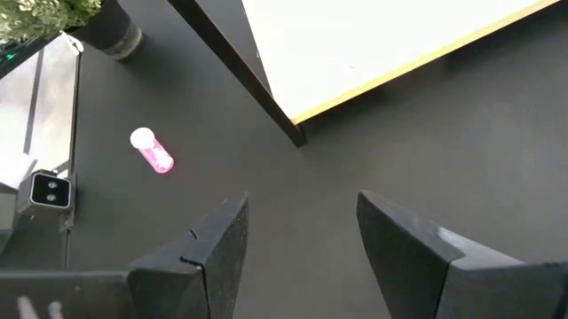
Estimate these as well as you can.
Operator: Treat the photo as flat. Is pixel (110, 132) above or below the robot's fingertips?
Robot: Above.
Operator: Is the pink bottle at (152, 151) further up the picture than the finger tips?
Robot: Yes.
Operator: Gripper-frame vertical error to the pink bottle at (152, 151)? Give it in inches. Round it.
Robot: Down 2 inches.
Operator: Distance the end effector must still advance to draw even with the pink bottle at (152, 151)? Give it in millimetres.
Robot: 219 millimetres.
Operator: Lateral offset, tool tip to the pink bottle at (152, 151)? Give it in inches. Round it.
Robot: Left 6 inches.
